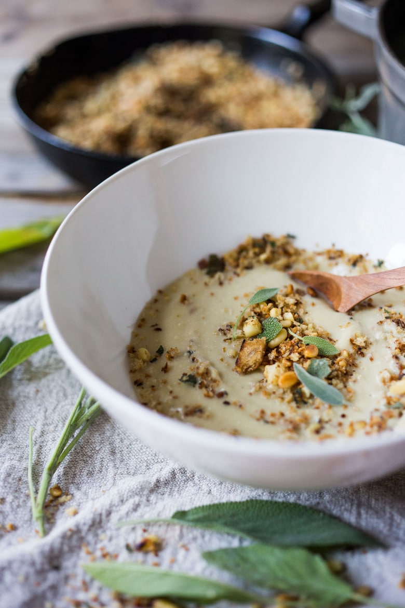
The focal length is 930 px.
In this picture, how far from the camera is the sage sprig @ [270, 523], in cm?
35.4 centimeters.
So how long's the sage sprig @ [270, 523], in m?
0.100 meters.
